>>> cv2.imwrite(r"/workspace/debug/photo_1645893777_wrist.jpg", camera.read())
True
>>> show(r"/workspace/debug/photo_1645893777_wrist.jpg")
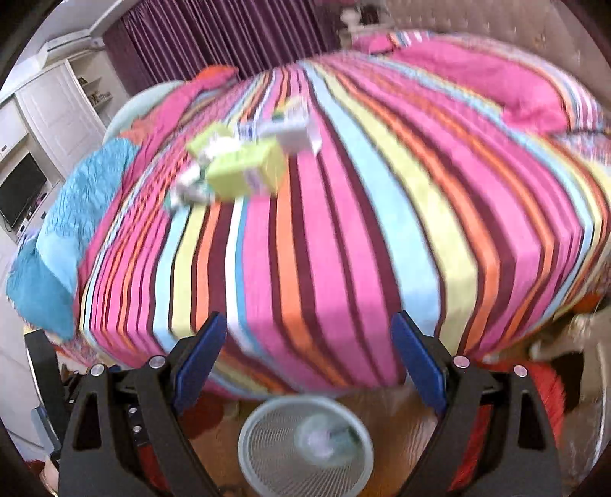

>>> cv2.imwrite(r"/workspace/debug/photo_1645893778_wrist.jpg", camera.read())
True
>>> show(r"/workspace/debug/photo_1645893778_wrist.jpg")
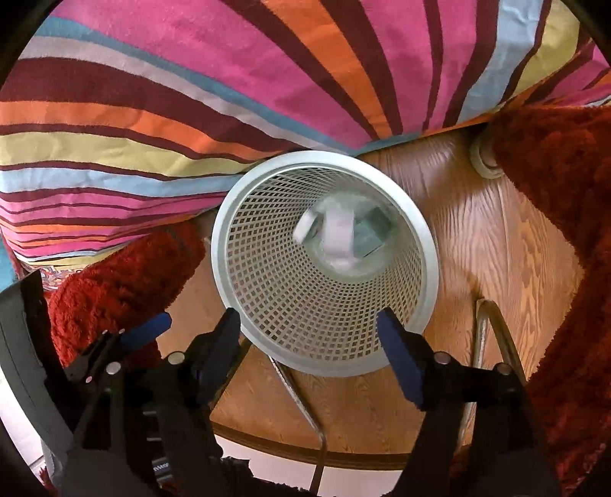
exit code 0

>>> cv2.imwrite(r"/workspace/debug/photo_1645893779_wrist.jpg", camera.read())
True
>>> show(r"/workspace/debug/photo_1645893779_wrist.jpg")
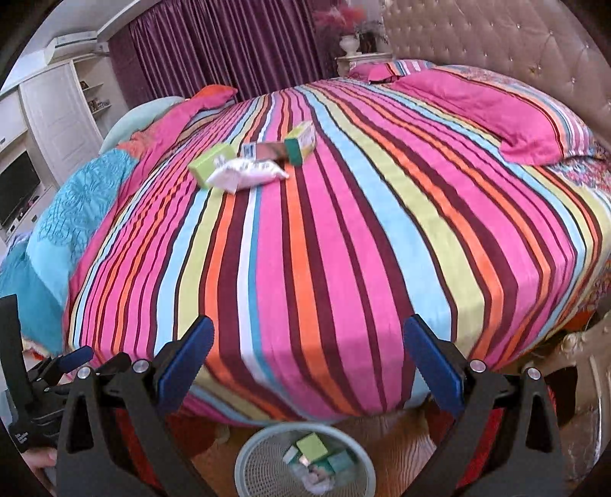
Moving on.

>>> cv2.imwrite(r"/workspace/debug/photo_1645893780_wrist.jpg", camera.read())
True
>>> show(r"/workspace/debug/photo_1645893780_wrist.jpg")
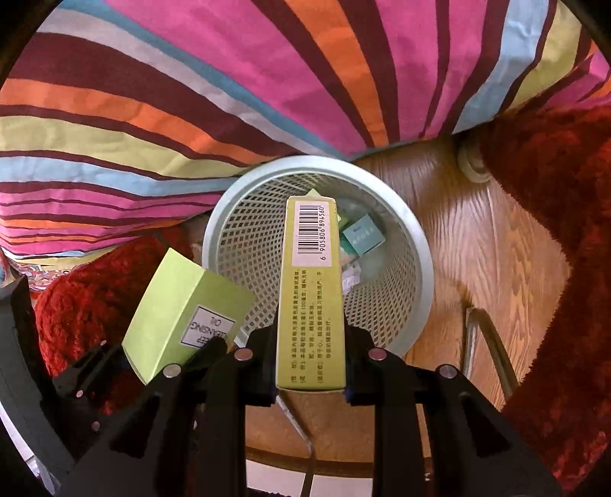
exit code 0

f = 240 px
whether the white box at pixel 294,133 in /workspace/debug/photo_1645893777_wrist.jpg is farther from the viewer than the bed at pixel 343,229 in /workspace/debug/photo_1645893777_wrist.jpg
Yes.
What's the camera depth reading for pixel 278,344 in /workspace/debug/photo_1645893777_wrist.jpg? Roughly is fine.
195 mm.
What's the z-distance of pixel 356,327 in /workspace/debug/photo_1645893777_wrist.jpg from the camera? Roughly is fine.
178 mm.
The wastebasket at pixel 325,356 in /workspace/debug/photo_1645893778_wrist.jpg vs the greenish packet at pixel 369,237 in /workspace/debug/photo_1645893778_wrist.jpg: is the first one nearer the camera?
Yes.
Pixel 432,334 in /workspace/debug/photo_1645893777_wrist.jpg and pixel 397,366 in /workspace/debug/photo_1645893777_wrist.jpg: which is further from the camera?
Pixel 397,366 in /workspace/debug/photo_1645893777_wrist.jpg.
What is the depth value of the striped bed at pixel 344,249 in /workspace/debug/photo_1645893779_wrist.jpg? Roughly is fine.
224 mm.
